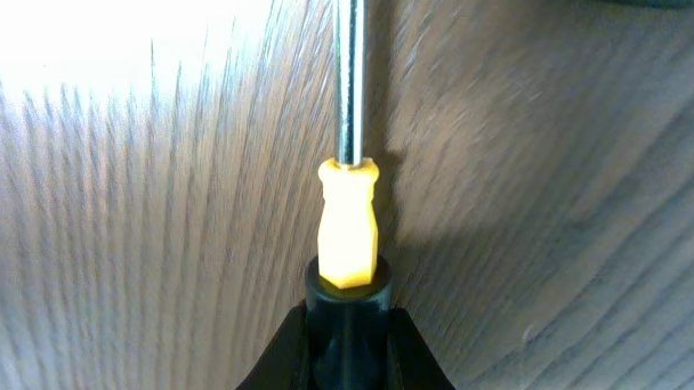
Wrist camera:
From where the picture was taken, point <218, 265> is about 92 millimetres away.
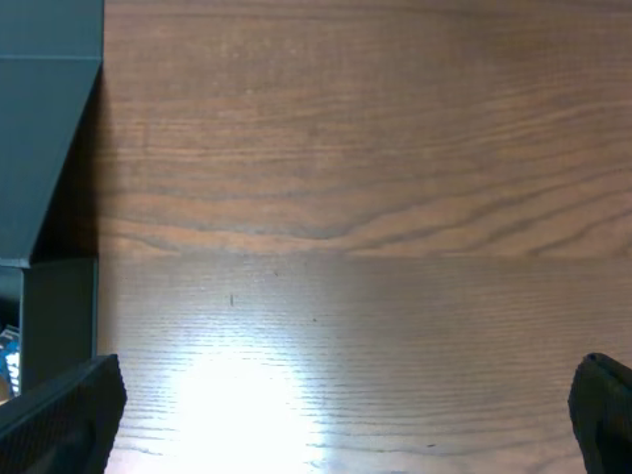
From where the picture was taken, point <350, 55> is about 345 millimetres away.
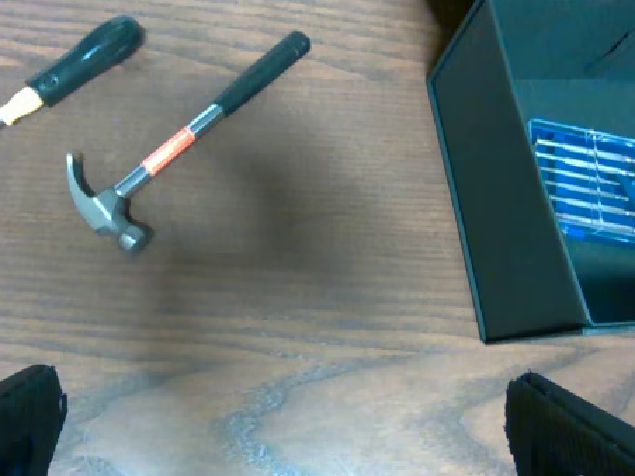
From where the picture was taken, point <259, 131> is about 284 millimetres away.
